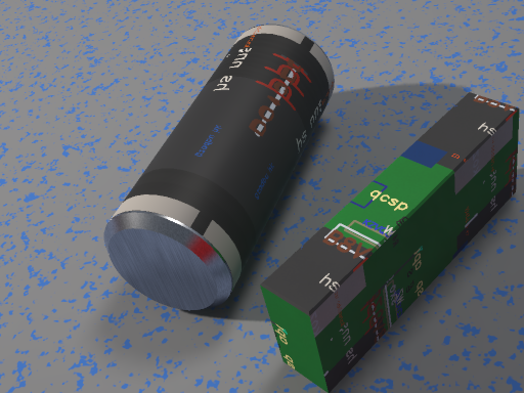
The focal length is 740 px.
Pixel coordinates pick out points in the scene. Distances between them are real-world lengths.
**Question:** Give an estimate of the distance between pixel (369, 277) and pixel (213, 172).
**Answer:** about 7 cm

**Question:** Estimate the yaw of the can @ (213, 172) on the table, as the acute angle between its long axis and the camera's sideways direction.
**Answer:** about 68 degrees

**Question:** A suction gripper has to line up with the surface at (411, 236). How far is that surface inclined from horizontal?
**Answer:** about 90 degrees

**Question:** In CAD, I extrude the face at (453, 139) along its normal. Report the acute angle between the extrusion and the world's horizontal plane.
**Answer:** about 90 degrees

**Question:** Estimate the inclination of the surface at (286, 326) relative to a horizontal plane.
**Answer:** about 90 degrees

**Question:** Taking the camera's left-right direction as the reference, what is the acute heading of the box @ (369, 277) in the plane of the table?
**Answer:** about 46 degrees

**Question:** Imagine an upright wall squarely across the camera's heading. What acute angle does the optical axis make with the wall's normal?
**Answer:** about 41 degrees

